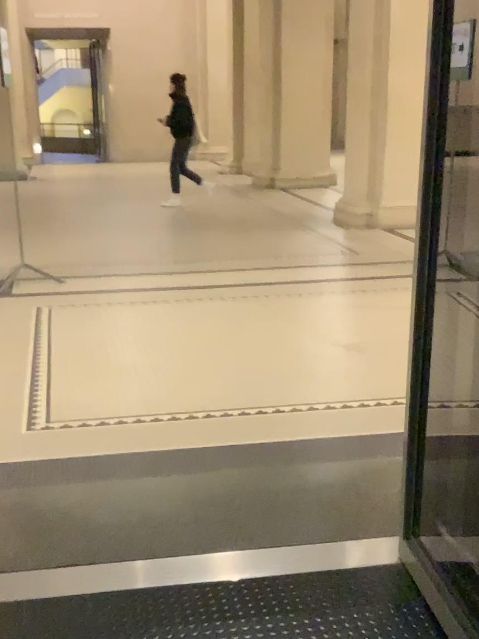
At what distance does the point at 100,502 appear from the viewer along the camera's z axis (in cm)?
313

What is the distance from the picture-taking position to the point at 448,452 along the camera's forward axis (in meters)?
3.45

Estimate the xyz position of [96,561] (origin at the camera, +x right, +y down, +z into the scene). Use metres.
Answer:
(-0.44, 0.75, 2.71)

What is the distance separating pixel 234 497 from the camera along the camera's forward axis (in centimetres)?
317

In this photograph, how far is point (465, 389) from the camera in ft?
14.0

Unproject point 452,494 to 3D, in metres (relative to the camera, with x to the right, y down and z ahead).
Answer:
(0.72, 0.59, 3.04)

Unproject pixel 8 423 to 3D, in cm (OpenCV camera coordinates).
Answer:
(-101, 45, 386)

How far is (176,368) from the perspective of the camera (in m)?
4.58

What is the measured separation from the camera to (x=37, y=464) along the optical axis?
3438 mm

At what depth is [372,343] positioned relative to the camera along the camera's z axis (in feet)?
16.2

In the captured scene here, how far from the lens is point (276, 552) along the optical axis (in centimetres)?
277

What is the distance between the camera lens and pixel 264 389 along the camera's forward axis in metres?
4.28
